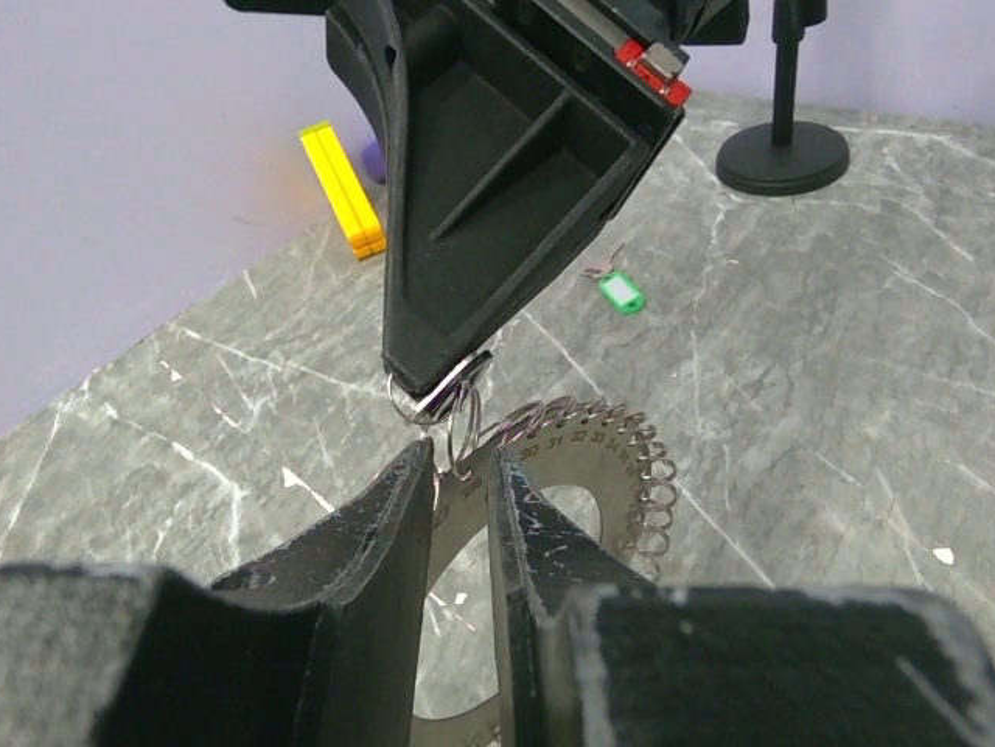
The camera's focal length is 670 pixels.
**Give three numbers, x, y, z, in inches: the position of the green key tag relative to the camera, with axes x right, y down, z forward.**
(4.1, -2.6, 20.4)

